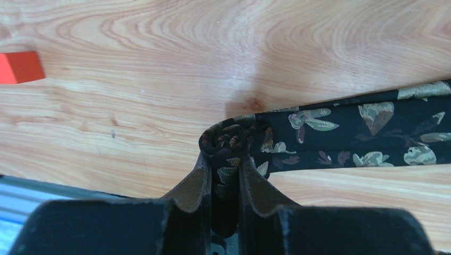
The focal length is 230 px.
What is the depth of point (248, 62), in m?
0.166
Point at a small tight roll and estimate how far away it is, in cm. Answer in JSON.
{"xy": [228, 139], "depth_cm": 13.9}
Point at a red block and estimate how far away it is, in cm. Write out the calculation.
Pixel: (20, 66)
Edges: (20, 52), (22, 82)
Apparent span = √((22 − 20)² + (82 − 52)²) = 30 px
Actual span ≈ 2.5 cm
Depth = focal length × actual span ÷ apparent span = 230 × 2.5 ÷ 30 = 19.2 cm
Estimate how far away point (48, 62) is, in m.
0.202
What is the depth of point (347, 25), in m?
0.144
